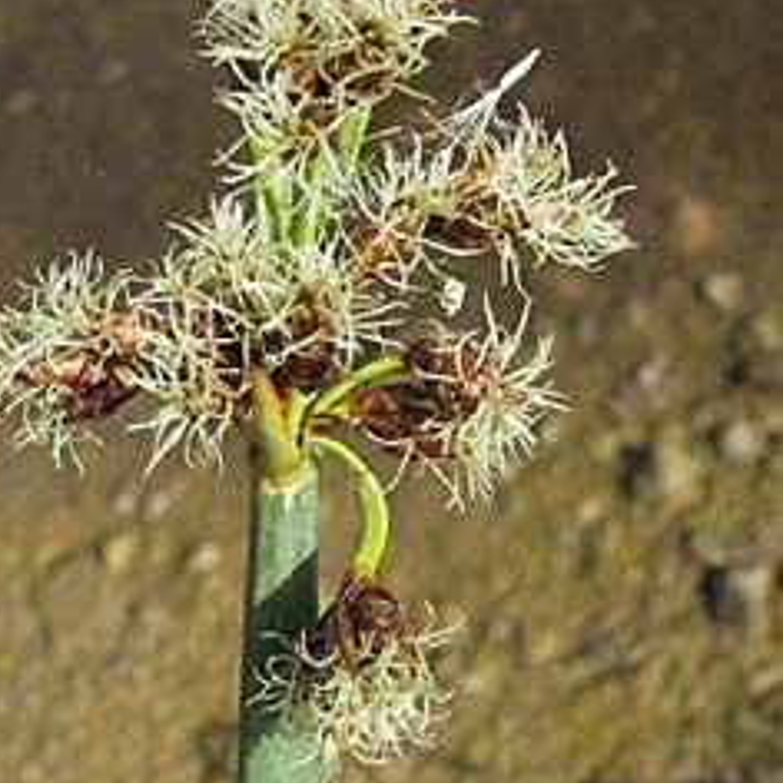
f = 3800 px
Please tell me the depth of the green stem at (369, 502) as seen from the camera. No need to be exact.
309 mm
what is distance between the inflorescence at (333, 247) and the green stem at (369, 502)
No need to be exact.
22 mm
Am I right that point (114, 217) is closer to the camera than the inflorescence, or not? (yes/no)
No
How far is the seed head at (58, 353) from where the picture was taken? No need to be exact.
314 mm
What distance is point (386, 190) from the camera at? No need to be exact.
307 mm
